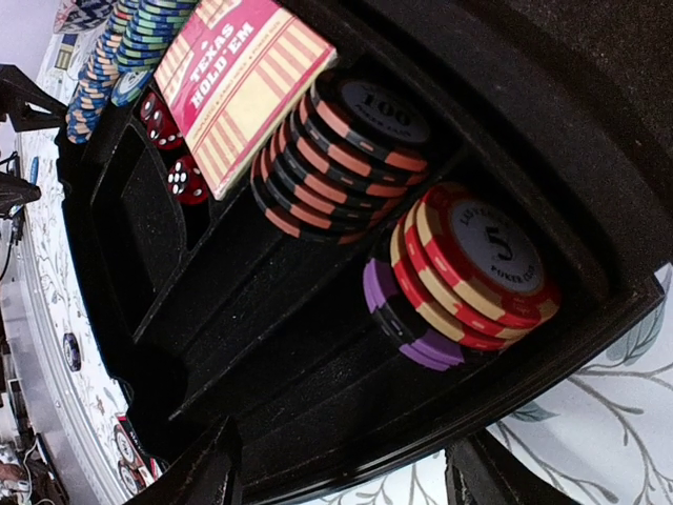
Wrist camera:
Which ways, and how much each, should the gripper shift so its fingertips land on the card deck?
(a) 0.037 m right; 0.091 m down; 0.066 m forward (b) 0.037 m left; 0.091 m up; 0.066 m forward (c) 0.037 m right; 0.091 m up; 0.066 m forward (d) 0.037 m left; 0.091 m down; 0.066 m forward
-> (b) 0.037 m left; 0.091 m up; 0.066 m forward
